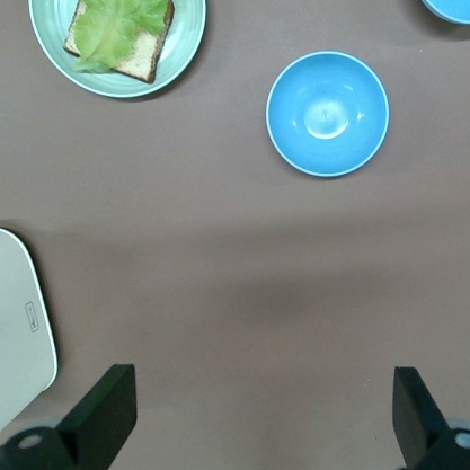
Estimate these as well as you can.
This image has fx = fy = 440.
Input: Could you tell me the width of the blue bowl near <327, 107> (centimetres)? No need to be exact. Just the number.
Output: 13
